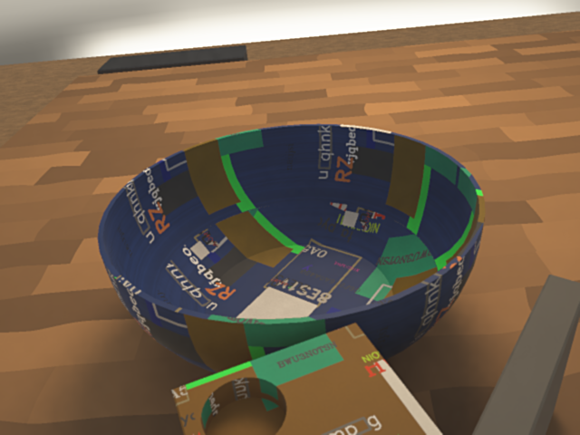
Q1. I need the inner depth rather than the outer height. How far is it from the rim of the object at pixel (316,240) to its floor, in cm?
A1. 7

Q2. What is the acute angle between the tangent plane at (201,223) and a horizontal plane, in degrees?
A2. 55

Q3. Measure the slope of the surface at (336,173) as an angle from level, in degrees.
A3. 66

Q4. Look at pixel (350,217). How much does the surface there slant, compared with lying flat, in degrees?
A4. 45

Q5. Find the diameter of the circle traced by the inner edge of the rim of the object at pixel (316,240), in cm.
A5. 19

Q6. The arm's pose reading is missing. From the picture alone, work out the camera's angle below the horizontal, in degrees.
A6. 31

